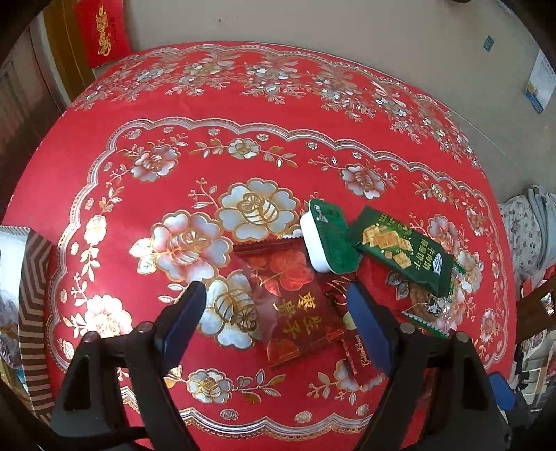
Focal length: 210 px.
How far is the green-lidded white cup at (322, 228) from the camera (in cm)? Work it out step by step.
True size: about 5.2 cm
Edges: (310, 200), (342, 274)
Size in the image = sqrt((342 - 310)^2 + (274 - 200)^2) = 81 px
Depth = focal length * true size / size in the image = 210 * 5.2 / 81 = 13.5 cm
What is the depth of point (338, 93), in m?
0.257
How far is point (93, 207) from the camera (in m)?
0.144
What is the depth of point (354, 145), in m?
0.212
